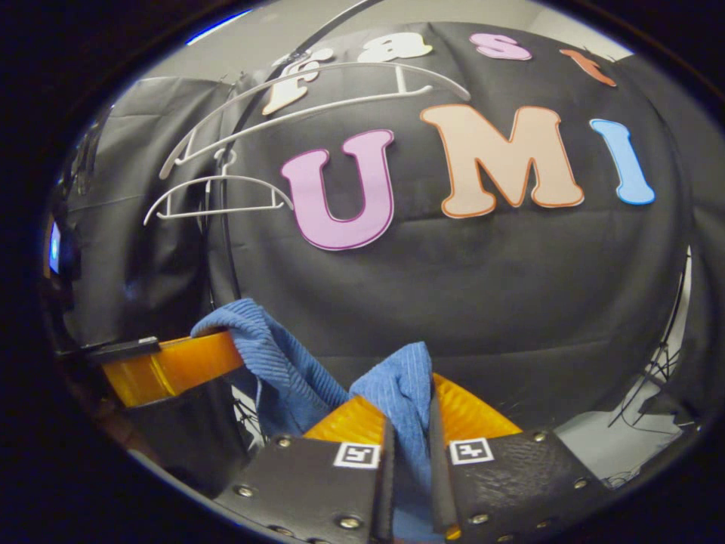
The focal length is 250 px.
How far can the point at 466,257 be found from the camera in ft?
1.515

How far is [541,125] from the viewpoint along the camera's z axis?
1.097 feet

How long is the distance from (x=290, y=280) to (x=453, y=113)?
60.2 cm

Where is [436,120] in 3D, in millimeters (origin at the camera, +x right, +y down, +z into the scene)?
(142, -377, 411)

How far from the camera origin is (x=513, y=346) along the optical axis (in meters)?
0.460

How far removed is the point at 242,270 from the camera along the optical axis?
0.645m

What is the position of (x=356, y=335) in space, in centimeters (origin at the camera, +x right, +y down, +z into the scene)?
(-1.7, 17.6, 58.1)

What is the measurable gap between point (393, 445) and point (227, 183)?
808 mm

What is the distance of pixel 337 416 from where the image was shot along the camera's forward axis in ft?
0.304

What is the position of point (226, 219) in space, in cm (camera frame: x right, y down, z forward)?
(-31.7, -13.5, 48.3)

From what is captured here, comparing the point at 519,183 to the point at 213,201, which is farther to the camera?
the point at 213,201

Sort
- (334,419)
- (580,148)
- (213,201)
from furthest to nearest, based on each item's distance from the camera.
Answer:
(213,201)
(580,148)
(334,419)

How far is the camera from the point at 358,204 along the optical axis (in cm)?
52.5

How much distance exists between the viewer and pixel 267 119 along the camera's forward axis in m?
0.563

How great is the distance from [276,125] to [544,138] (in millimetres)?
684

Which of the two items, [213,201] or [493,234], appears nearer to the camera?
[493,234]

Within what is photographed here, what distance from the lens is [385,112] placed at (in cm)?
45.5

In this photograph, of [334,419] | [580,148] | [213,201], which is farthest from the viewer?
[213,201]

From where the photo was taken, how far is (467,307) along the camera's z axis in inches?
18.89

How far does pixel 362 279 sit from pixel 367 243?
0.093 m

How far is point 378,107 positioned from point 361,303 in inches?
21.34

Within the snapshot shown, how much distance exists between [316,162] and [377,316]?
1.472ft

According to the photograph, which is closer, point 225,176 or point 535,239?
point 535,239
